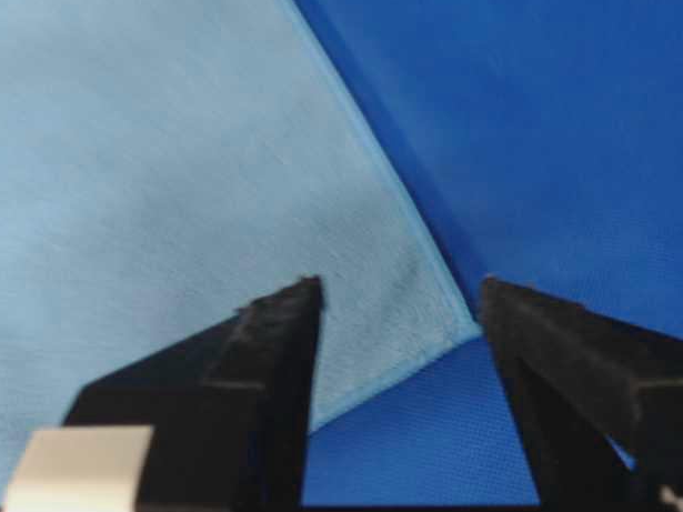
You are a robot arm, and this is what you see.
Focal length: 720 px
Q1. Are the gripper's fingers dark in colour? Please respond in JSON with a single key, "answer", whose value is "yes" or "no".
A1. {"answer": "yes"}

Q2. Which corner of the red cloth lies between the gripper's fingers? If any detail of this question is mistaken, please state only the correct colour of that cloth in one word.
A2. Blue

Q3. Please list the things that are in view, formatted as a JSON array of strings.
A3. ["cloth with a stitched edge", "fabric surface beneath the cloth", "two gripper fingers"]

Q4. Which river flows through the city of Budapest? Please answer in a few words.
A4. The Danube River

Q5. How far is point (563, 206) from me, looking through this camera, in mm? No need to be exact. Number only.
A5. 254

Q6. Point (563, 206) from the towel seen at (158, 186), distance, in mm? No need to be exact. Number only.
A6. 144

